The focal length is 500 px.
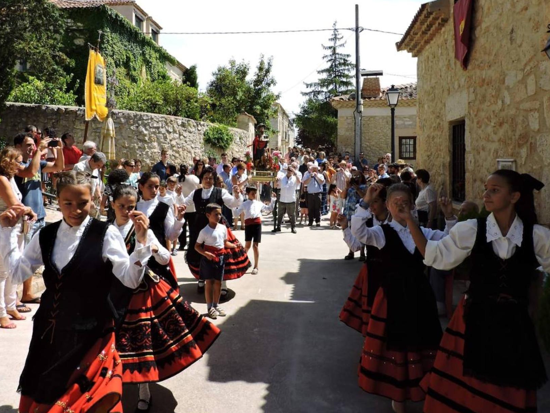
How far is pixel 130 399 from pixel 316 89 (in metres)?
42.4

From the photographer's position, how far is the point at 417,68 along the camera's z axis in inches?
431

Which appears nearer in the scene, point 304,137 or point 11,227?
point 11,227

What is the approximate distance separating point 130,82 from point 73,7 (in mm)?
3851

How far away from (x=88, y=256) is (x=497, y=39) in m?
5.59

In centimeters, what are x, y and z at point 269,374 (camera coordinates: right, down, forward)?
(-5, 138, 414)

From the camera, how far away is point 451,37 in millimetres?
8200

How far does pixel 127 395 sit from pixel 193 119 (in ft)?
57.3

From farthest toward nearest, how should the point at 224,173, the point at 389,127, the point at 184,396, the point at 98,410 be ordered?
the point at 389,127 → the point at 224,173 → the point at 184,396 → the point at 98,410

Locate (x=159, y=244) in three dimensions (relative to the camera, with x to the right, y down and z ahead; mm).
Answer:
(-789, 258, 3428)

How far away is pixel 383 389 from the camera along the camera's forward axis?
3.34 metres

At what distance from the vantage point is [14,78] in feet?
51.3

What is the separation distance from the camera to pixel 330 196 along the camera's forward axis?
15.0 metres

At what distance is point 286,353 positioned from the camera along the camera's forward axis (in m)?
4.61

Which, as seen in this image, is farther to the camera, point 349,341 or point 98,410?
point 349,341

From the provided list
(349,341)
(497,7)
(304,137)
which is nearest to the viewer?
(349,341)

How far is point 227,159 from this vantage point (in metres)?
13.6

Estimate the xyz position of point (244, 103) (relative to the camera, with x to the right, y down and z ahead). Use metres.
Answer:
(-1.82, -6.07, 29.62)

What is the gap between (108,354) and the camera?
272 cm

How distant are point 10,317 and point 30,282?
75 centimetres

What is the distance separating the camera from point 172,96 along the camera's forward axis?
68.1 feet

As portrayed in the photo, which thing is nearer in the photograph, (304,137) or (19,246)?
(19,246)

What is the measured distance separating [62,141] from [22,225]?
616cm
